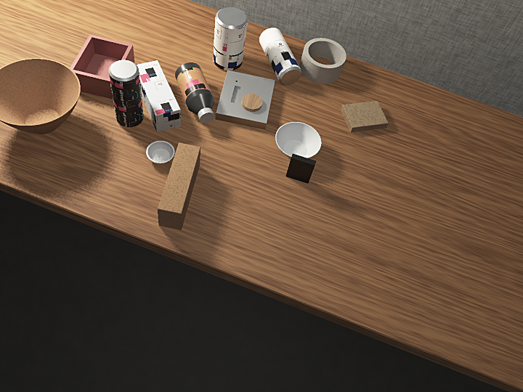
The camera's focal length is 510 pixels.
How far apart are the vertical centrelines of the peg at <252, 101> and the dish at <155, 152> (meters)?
0.220
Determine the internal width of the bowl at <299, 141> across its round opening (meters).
0.088
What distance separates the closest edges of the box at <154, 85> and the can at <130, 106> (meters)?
0.012
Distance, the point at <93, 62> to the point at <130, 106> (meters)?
0.201
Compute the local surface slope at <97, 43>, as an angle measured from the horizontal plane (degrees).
90
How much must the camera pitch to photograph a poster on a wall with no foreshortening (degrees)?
57
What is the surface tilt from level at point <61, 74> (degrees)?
64
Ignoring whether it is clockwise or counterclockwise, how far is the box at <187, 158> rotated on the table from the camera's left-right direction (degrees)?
81
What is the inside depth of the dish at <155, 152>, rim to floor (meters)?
0.012
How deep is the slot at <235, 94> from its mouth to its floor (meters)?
0.006
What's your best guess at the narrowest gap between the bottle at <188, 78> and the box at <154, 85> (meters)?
0.022
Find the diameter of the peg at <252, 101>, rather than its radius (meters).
0.043
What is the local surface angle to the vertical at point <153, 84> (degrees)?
90
